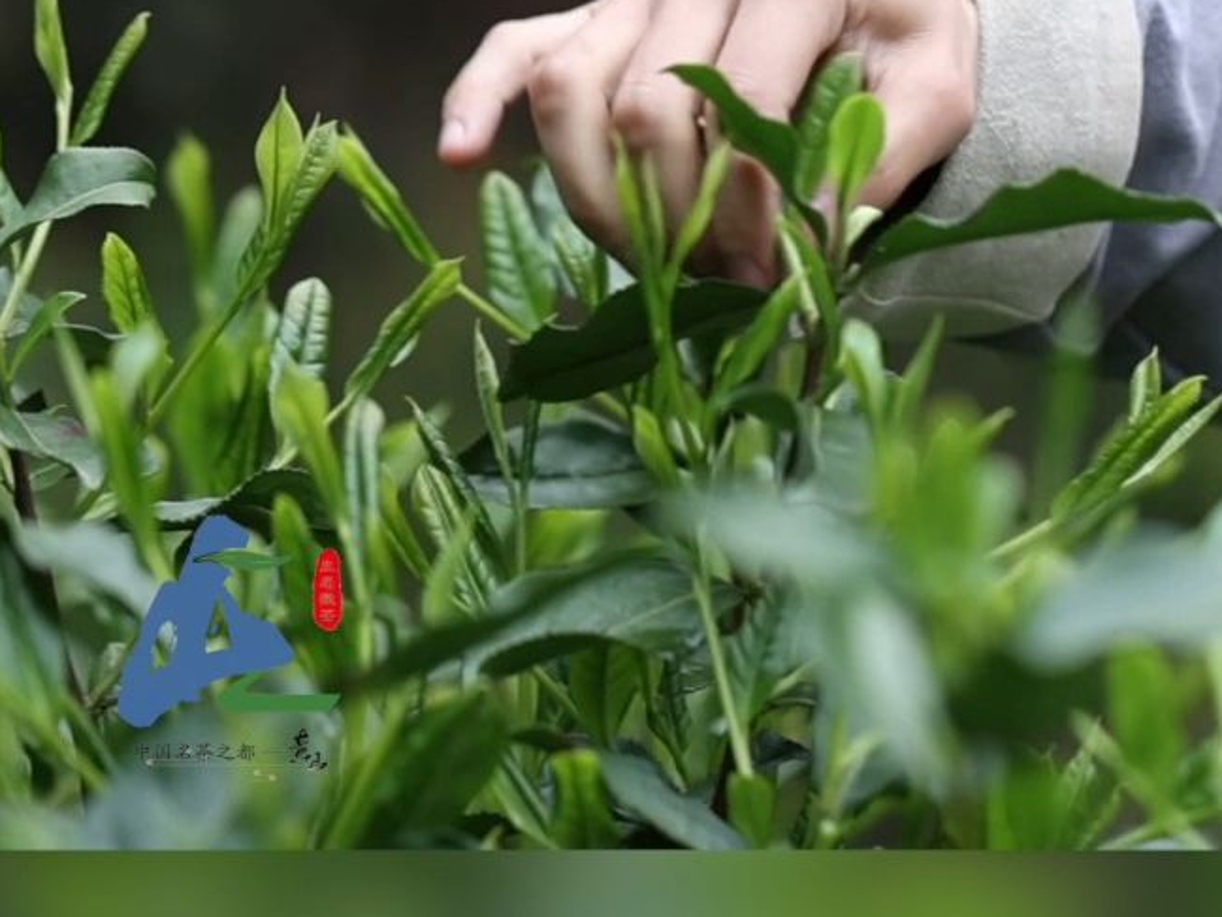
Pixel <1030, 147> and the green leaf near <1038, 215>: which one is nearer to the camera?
the green leaf near <1038, 215>
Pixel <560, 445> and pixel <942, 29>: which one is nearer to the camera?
pixel <560, 445>
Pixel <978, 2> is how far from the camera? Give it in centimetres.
111.4 centimeters
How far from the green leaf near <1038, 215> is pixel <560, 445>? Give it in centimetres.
11.9 centimeters
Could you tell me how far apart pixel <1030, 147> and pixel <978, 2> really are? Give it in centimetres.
4.8 centimeters
